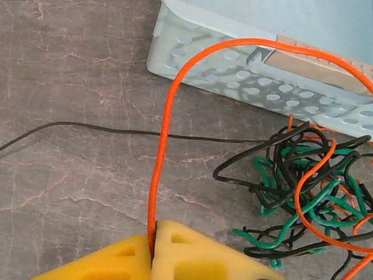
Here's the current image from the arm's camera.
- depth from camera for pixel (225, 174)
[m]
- 0.237 m
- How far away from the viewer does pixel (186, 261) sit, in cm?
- 6.9 cm
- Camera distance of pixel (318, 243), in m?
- 0.224 m
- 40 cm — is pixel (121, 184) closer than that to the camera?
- yep
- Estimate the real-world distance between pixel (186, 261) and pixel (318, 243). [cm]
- 17.9 cm
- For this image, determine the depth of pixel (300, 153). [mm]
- 229 mm
